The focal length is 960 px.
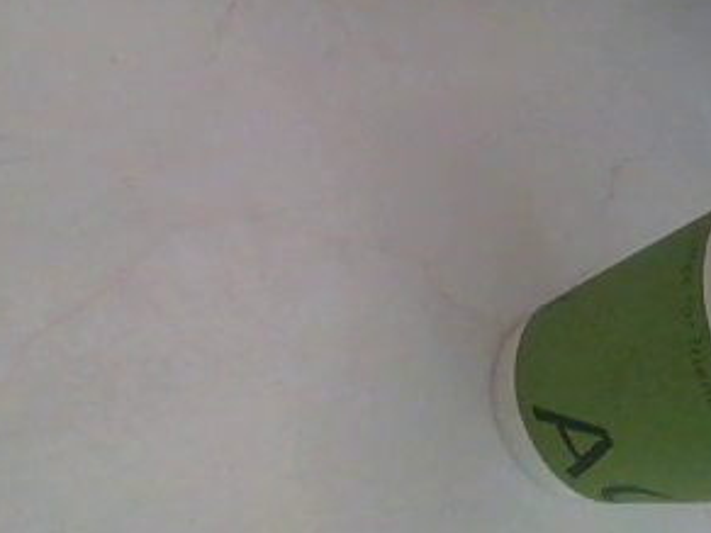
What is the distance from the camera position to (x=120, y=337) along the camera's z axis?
0.252 m

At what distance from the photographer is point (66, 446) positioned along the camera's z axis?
0.237 metres

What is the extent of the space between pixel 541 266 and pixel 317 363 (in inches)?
3.93

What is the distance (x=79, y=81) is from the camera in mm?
267

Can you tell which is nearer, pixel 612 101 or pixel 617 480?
pixel 617 480

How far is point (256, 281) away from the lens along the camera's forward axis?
0.912 ft

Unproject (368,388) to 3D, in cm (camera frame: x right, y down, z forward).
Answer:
(0.4, 3.5, 28.7)

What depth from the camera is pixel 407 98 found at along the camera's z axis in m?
0.330

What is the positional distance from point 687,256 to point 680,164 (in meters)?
0.170

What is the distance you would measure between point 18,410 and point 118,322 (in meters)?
0.034

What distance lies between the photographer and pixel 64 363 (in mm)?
242

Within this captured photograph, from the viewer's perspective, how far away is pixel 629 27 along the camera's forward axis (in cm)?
41.1

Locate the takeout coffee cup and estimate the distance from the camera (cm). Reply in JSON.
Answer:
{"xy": [687, 371], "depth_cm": 23.5}

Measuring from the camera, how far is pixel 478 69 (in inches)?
13.92

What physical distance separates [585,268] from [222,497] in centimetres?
16.3

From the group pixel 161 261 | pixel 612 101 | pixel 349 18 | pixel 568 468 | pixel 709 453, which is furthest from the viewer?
pixel 612 101

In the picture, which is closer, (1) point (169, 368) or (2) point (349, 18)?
(1) point (169, 368)

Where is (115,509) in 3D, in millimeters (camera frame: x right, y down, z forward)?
(-59, 59, 239)
